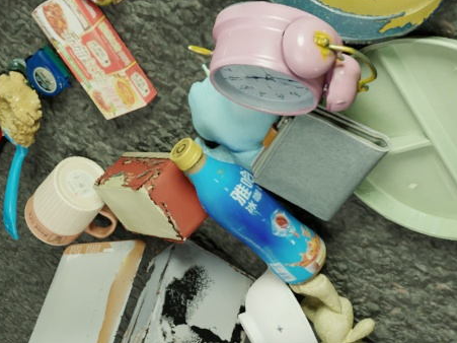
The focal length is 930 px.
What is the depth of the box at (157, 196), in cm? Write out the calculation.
Edges: (120, 156), (185, 239)
Actual size ≈ 12.2 cm
Size in the image = √((185 - 120)² + (239 - 156)²) = 105 px
Distance = focal length · actual size / size in the image = 930 · 12.2 / 105 = 108.1 cm
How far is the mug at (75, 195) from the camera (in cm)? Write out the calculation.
Edges: (24, 219), (116, 220)
Actual size ≈ 12.0 cm
Size in the image = √((116 - 24)² + (220 - 219)²) = 92 px
Distance = focal length · actual size / size in the image = 930 · 12.0 / 92 = 121.3 cm
